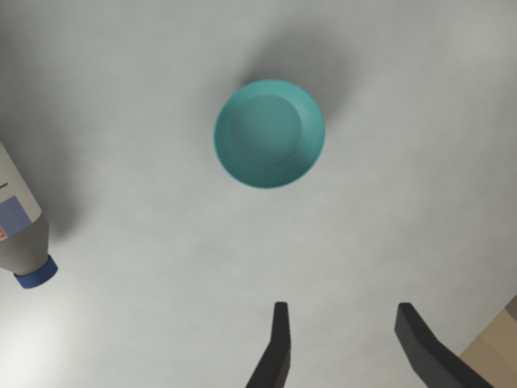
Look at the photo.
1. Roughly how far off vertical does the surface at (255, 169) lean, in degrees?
~47 deg
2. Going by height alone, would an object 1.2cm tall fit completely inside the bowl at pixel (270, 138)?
Yes
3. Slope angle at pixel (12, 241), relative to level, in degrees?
~32 deg
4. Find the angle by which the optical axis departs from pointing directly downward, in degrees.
~28 deg
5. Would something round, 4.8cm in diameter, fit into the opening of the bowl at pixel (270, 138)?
Yes
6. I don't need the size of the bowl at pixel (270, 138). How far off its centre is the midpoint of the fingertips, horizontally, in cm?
~1.8cm
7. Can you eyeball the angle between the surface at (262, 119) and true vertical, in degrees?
~90 deg
